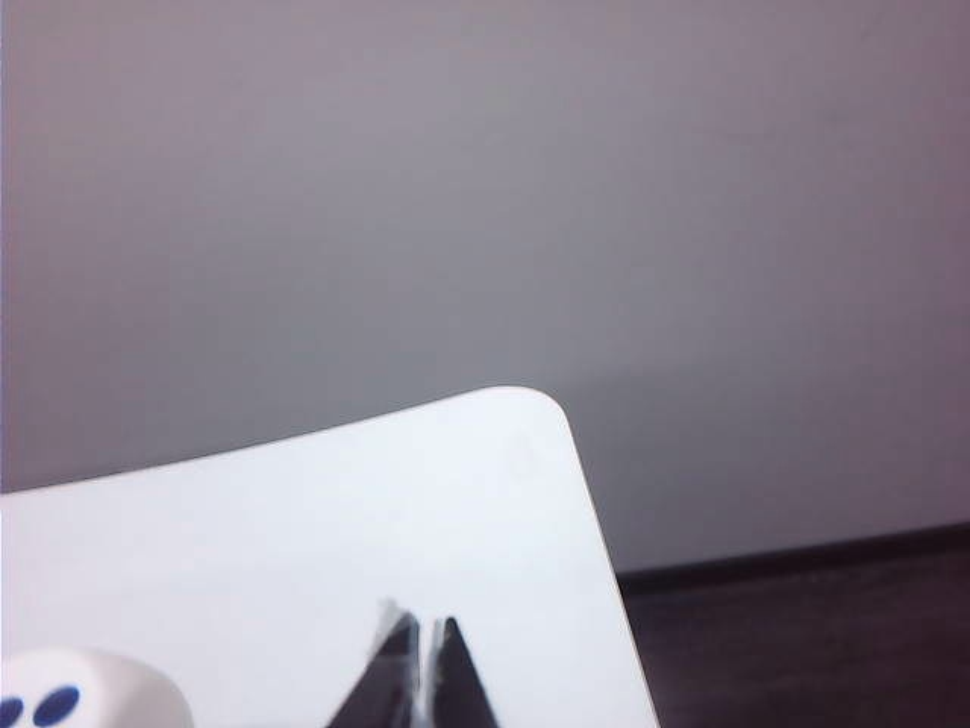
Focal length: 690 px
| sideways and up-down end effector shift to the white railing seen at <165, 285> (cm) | No white railing in view. |
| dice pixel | <84, 690> |
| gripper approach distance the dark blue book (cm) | No dark blue book visible. |
